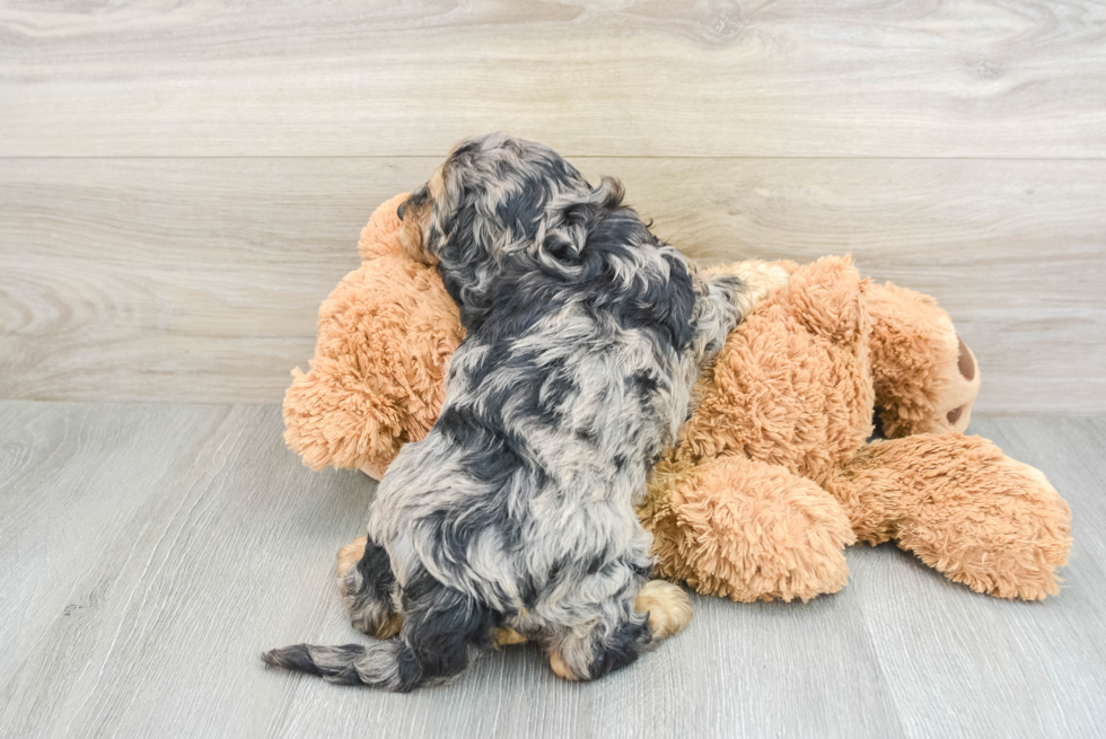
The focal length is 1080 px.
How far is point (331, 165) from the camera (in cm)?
70.0
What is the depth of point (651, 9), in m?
0.646
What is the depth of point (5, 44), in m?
0.690
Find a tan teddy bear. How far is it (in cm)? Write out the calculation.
Position in the image: (742, 428)
Edges: (318, 349), (1063, 501)
Size in the image = sqrt((1063 - 318)^2 + (501 - 349)^2) = 760 px
Real size ≈ 43.0 cm
Distance = focal length * real size / size in the image = 1080 * 43.0 / 760 = 61.1 cm
